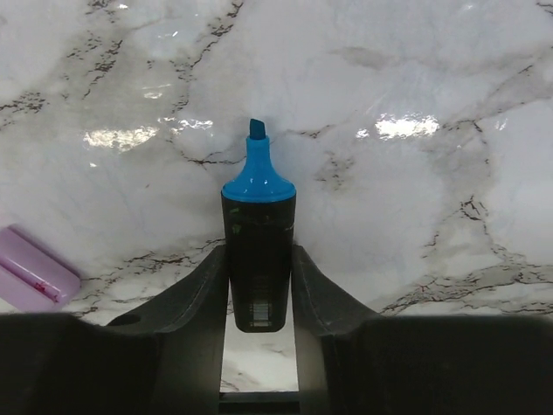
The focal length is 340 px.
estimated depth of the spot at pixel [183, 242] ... 5.9 in
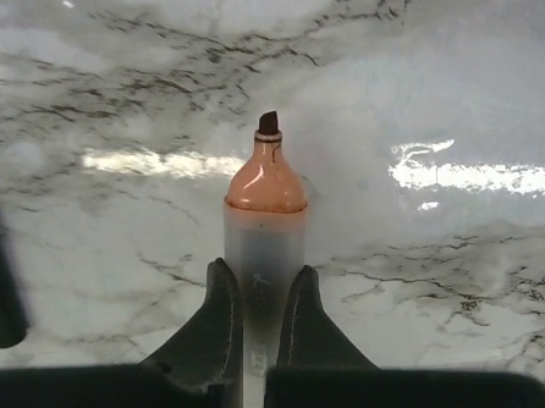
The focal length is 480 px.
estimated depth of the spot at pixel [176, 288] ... 7.2 in
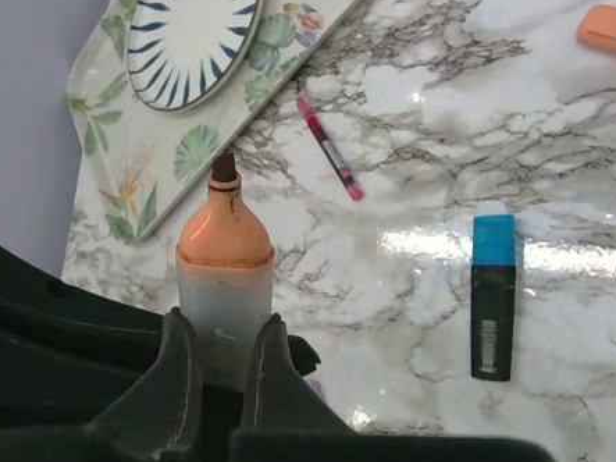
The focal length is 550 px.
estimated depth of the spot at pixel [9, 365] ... 5.0 in
